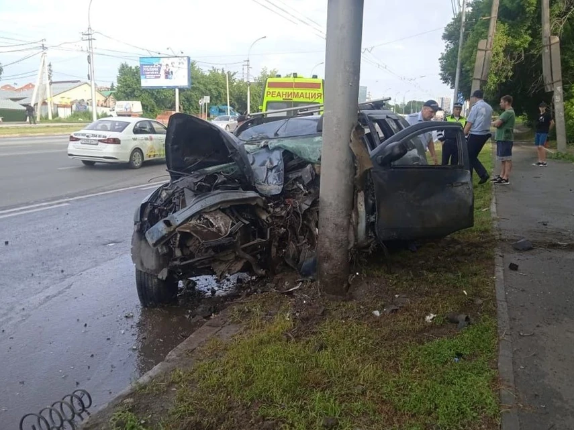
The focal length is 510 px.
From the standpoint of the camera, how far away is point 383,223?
4737 mm

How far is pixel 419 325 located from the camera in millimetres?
3924

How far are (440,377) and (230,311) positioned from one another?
1878mm

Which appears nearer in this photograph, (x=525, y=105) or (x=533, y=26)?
(x=533, y=26)

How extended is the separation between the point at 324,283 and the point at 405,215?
1114 mm

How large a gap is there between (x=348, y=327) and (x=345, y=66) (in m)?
2.03

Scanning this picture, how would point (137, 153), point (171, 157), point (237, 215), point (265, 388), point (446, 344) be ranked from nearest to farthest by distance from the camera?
point (265, 388), point (446, 344), point (237, 215), point (171, 157), point (137, 153)

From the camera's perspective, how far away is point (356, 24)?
13.0 ft

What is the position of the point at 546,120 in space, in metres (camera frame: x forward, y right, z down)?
(13.47, 6.92, -2.52)

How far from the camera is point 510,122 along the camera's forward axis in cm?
979

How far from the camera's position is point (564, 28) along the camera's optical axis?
61.8 feet

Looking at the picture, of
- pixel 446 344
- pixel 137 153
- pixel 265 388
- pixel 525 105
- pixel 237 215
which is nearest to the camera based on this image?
pixel 265 388

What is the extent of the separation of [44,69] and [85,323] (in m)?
60.8

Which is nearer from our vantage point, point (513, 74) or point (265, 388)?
point (265, 388)

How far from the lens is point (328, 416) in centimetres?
279

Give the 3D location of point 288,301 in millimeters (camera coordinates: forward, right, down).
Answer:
(4434, 12, 756)

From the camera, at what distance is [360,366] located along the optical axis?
3278 millimetres

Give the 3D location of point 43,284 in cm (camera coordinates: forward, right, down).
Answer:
(534, -255, 73)

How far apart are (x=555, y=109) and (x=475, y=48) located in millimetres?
7641

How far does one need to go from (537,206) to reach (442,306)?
515 centimetres

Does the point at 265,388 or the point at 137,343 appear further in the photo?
the point at 137,343

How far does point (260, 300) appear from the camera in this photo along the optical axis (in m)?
4.54

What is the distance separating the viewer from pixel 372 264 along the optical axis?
5.34m
